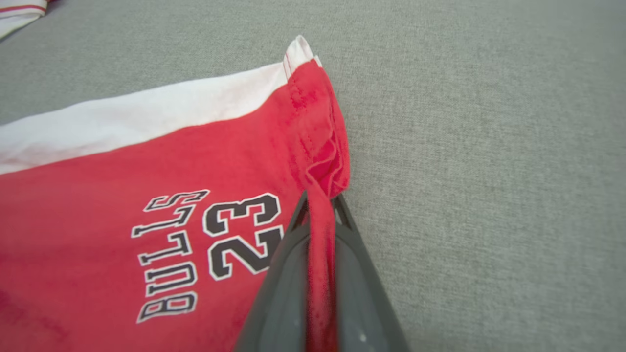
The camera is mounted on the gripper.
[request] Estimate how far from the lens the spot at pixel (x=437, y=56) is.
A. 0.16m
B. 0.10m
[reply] A
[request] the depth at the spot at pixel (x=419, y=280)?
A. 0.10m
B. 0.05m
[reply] A
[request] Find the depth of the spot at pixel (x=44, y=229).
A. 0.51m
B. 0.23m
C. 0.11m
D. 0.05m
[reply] C
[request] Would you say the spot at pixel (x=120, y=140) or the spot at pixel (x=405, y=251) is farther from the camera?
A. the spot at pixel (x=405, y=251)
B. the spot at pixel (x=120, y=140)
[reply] B
